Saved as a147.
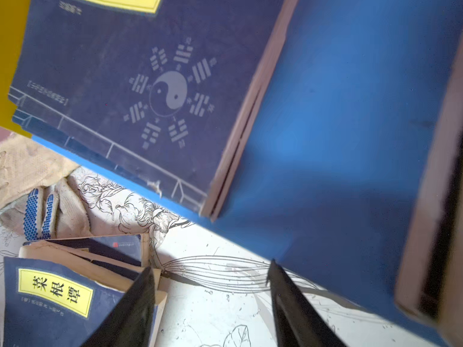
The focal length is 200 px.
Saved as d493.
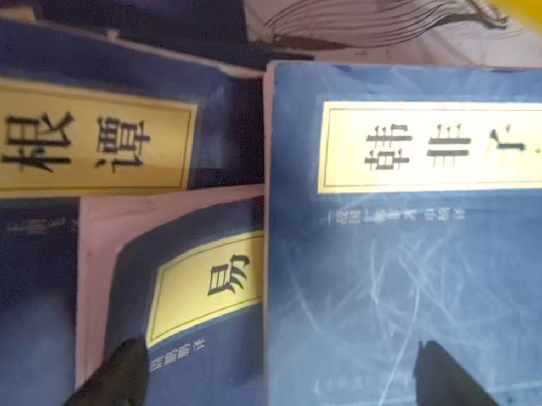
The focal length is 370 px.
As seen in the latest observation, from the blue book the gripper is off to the left.
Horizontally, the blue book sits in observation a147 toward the left.
